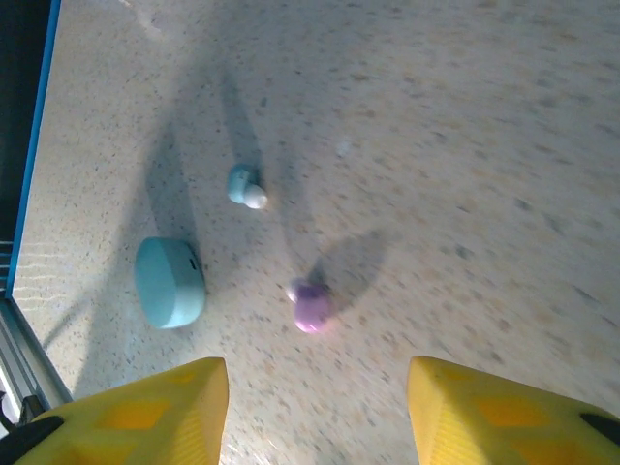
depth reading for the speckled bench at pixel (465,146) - 143 millimetres
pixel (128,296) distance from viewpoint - 299 millimetres
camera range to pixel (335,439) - 172 millimetres
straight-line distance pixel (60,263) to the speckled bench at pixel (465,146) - 415 millimetres
